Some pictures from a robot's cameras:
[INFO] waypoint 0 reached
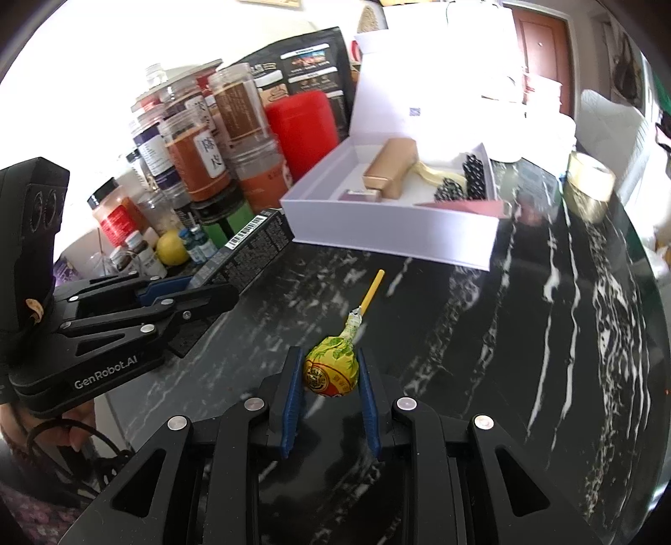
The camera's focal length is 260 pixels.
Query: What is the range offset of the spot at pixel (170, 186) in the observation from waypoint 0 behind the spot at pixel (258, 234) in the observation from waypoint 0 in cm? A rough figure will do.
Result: 13 cm
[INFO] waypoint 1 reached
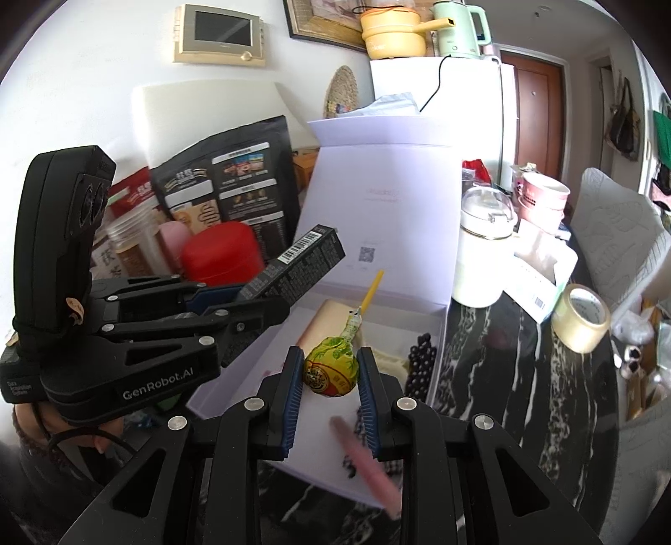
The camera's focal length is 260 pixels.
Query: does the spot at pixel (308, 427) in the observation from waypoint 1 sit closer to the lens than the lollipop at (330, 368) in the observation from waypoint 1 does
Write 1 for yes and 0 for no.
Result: 0
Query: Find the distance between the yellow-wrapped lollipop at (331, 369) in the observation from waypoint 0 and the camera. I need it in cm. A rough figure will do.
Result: 10 cm
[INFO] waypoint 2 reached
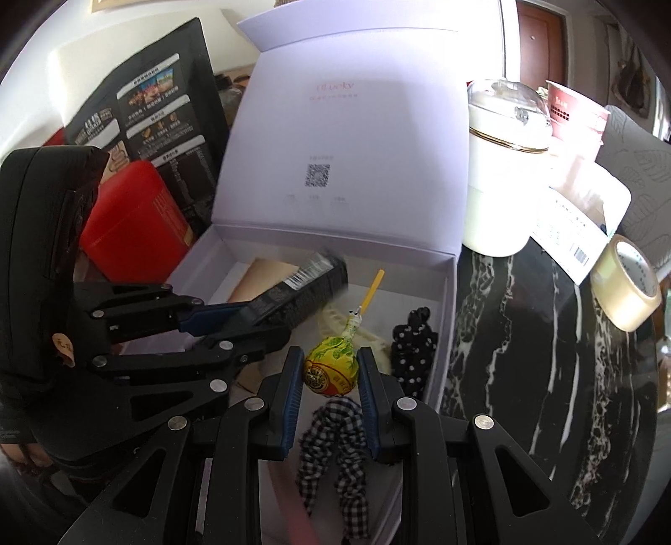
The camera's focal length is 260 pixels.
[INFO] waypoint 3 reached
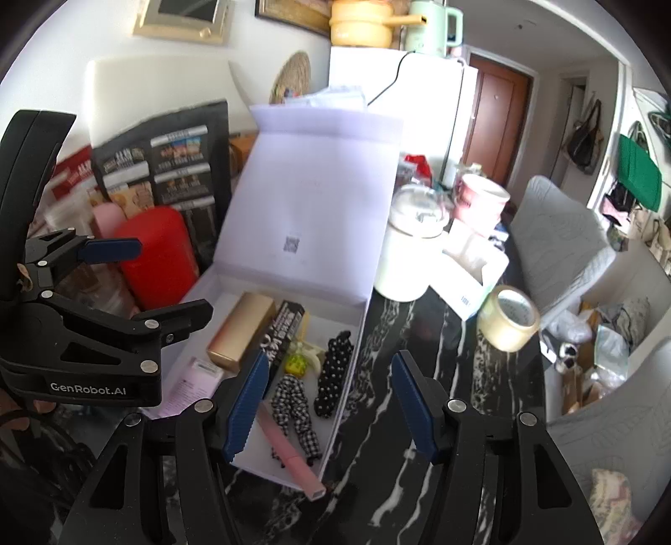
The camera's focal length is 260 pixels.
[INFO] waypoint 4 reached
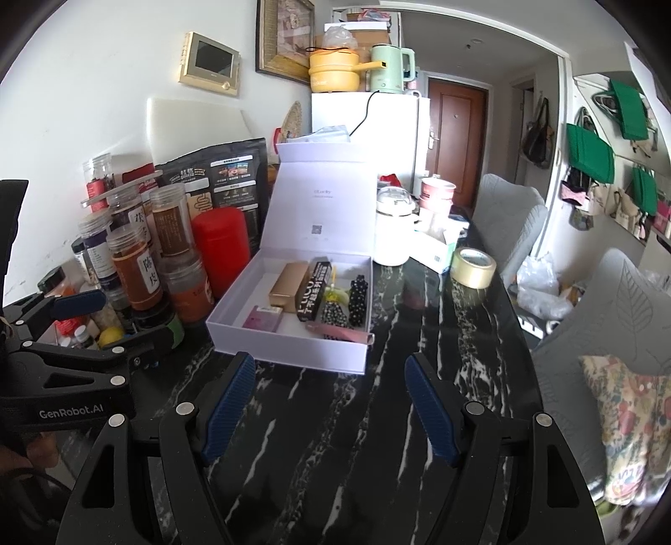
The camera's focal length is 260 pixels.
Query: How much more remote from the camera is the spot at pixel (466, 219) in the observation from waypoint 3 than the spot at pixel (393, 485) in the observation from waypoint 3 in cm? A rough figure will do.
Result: 16 cm
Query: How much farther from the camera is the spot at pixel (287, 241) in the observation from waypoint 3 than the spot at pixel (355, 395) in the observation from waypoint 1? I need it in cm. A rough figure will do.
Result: 6 cm
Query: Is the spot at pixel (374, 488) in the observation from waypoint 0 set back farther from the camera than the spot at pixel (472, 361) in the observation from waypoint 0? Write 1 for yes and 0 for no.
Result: 0
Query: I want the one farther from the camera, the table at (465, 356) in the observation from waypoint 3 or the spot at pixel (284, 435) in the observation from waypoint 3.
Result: The table at (465, 356) in the observation from waypoint 3
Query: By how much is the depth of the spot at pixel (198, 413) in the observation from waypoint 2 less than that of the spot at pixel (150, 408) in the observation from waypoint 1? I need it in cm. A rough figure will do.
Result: 18 cm
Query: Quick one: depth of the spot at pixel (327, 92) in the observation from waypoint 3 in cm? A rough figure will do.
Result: 40 cm
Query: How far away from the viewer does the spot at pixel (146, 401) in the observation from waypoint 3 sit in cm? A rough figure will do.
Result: 8 cm
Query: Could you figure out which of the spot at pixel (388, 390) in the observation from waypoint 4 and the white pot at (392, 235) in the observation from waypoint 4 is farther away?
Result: The white pot at (392, 235) in the observation from waypoint 4
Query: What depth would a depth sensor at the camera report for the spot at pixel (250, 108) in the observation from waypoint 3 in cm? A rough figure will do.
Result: 31 cm
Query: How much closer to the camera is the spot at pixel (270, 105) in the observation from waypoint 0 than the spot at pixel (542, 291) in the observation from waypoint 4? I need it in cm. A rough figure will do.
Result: 116 cm
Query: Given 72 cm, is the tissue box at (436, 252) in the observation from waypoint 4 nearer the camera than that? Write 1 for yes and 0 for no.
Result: 1
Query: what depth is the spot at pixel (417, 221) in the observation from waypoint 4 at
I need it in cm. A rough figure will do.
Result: 57 cm
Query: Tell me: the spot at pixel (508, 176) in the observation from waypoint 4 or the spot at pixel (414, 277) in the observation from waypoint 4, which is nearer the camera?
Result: The spot at pixel (414, 277) in the observation from waypoint 4
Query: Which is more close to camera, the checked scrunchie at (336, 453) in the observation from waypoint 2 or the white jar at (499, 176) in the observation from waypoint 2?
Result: The checked scrunchie
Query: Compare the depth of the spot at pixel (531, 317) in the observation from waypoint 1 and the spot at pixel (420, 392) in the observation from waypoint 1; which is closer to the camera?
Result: The spot at pixel (420, 392) in the observation from waypoint 1
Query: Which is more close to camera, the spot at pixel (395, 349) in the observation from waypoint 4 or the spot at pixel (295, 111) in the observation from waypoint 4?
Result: The spot at pixel (395, 349) in the observation from waypoint 4
